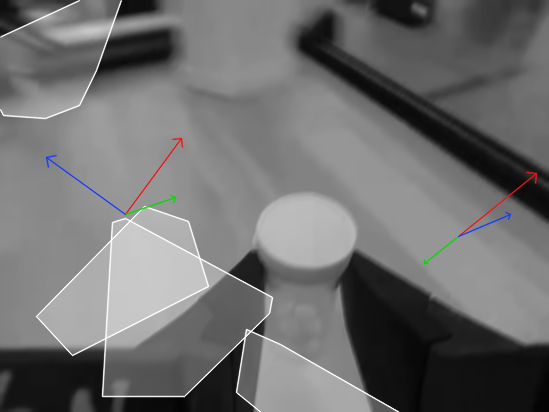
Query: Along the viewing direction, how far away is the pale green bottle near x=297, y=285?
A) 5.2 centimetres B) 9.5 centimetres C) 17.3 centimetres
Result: B
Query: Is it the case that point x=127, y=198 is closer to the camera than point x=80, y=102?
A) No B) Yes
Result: B
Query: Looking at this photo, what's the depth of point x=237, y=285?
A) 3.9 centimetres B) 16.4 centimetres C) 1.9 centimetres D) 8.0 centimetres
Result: D
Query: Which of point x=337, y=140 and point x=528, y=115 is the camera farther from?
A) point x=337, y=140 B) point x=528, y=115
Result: B
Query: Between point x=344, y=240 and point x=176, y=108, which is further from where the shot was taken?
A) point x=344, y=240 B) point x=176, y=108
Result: B
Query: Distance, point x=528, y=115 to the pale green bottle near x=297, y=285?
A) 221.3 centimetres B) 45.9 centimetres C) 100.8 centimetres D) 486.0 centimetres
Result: A
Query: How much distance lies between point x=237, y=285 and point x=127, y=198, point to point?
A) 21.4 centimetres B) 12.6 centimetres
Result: A
